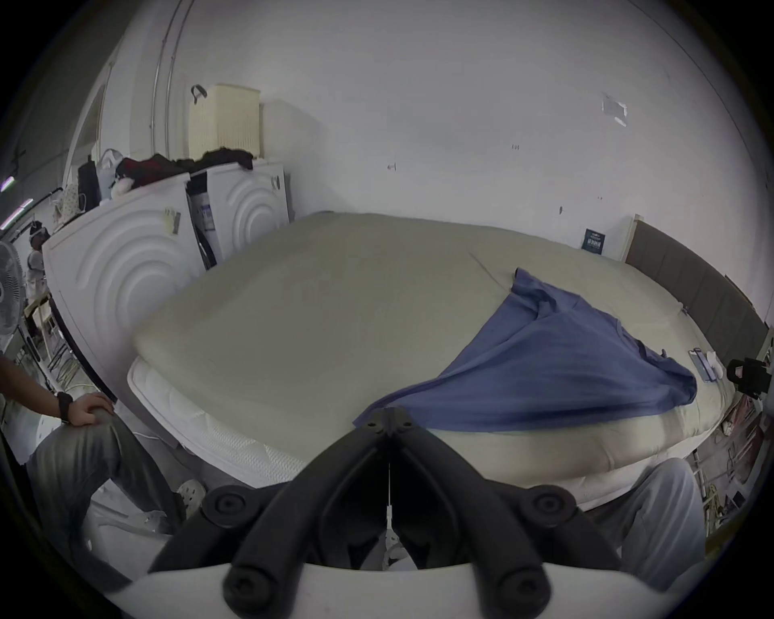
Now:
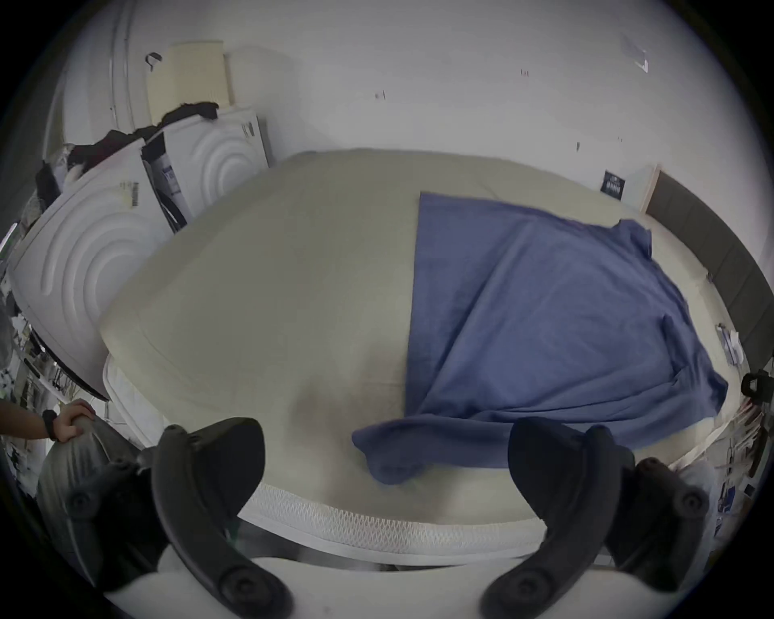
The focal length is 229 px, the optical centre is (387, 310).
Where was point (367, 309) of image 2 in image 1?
[388, 348]
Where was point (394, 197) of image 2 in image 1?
[403, 266]
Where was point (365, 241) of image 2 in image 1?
[384, 302]
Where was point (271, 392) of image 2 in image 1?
[324, 396]
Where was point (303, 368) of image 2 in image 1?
[347, 382]
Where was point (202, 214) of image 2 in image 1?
[236, 255]
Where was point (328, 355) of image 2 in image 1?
[364, 375]
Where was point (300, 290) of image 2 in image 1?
[340, 333]
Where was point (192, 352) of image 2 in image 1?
[253, 368]
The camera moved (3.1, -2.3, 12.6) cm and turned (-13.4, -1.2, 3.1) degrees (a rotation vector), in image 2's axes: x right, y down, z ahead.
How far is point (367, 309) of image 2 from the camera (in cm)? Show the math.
In image 1: (388, 348)
Lens distortion: small
Without the rotation = (388, 348) rotated by (13.4, 1.2, -3.1) degrees = (393, 294)
Disparity in x = 393 - 367 = 26 px
Pixels from centre = 393 - 387 = 6 px
Depth = (focal length · move right - pixels from centre · move ahead) / disparity = (229 · 3.1 - 6 · 12.6) / 26 = (709.9 - 75.6) / 26 = 634.3 / 26 = 24.4 cm
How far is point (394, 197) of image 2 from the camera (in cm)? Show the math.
In image 1: (403, 266)
Lens distortion: too large to triangulate
Depth by eye ≈ 43.3 cm
